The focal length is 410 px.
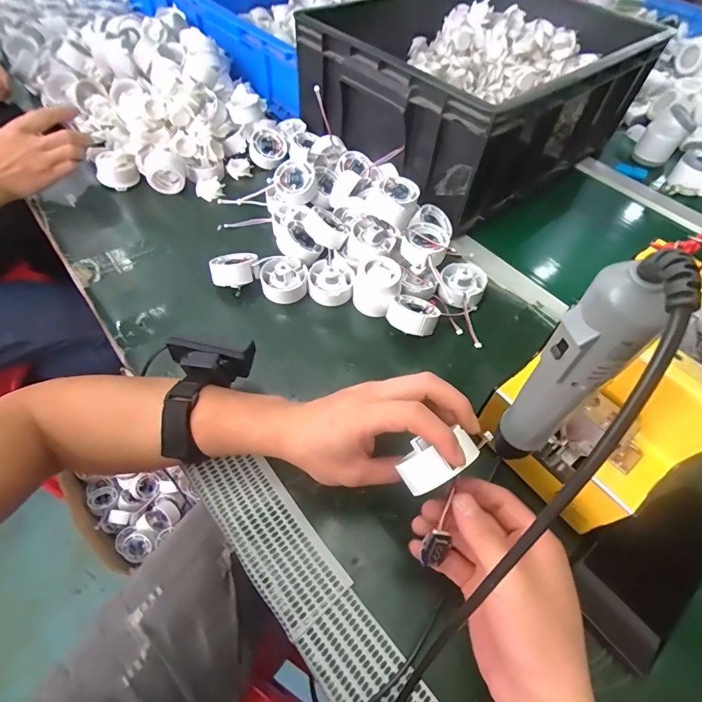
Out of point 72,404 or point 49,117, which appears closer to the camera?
point 72,404

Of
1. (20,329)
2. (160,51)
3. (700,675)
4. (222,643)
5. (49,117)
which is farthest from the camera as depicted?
(20,329)

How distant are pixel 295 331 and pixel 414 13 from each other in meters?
0.61

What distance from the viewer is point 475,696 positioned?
0.899ft

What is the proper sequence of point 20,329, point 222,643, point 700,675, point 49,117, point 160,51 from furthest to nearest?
point 20,329 → point 160,51 → point 49,117 → point 222,643 → point 700,675

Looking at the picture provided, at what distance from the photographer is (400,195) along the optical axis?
1.684ft

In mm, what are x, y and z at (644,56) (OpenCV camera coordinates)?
(418, -420, 578)

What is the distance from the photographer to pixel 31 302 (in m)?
0.70

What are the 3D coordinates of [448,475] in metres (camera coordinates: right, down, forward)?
(0.061, 0.078, 0.255)

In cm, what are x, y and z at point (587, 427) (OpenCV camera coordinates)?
(17.5, 5.7, 30.0)

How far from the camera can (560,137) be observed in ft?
1.95

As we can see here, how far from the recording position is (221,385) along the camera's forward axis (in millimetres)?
351

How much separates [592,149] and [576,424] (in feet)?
2.02

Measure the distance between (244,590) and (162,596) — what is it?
0.08 m

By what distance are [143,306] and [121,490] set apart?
600mm

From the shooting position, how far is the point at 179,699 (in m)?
0.38

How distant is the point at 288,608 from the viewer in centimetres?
30.4

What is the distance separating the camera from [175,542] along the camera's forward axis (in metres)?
0.45

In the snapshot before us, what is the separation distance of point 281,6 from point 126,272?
73.6 centimetres

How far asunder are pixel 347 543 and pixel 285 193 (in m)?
0.42

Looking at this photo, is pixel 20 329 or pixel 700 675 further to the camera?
pixel 20 329

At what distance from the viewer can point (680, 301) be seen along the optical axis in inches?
5.03

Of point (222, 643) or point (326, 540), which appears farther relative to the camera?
point (222, 643)
